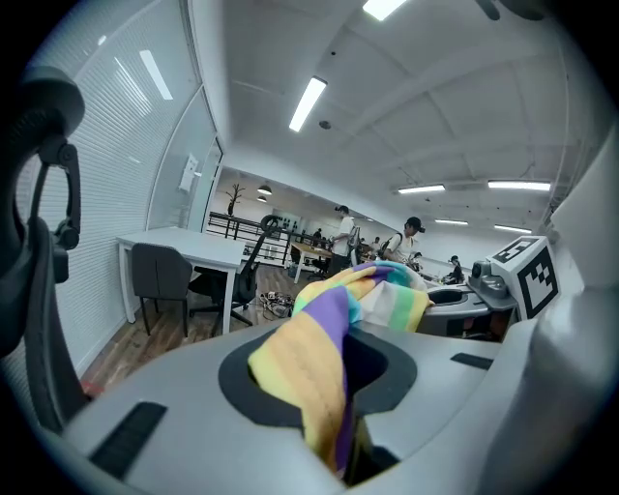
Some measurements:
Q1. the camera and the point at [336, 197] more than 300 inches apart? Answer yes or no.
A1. no

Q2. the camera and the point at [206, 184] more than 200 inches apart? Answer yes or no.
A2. no

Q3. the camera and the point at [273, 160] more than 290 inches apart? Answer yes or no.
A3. no

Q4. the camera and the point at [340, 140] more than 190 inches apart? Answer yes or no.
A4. no

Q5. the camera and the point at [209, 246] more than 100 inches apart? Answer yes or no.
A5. no

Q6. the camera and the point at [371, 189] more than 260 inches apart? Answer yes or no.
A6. no

